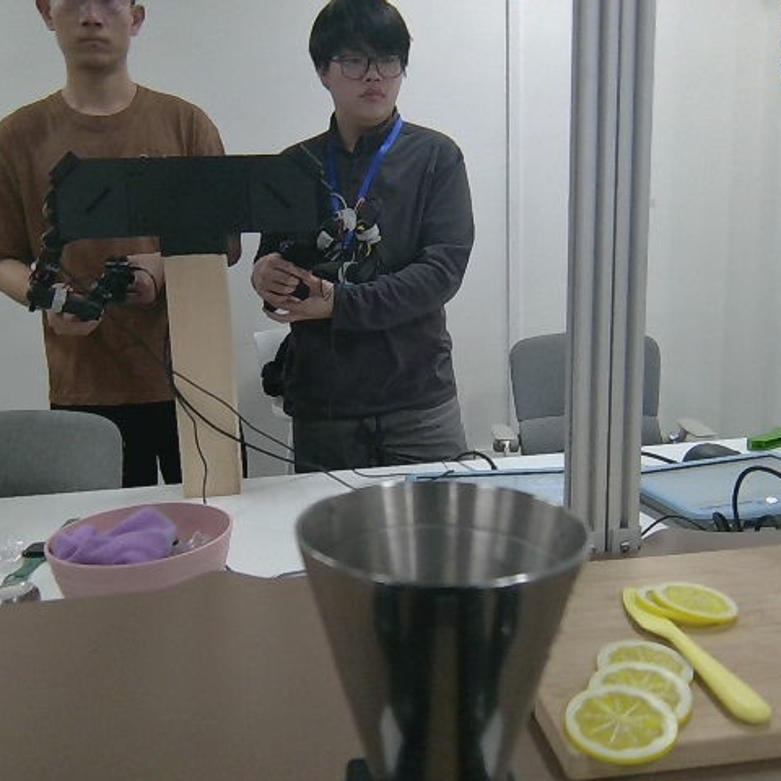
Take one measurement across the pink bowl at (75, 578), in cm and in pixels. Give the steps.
Physical size: about 18.3 cm
Edges: (48, 558), (227, 538)
Size in pixels = sqrt((227 - 48)^2 + (558 - 538)^2) = 180 px
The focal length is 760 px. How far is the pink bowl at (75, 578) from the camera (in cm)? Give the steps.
Depth = focal length * physical size / size in pixels = 760 * 18.3 / 180 = 77.3 cm
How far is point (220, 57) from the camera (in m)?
2.342
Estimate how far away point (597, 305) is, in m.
0.649
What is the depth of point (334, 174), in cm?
154.5
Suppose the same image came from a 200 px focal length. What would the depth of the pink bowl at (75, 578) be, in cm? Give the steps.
Depth = focal length * physical size / size in pixels = 200 * 18.3 / 180 = 20.3 cm
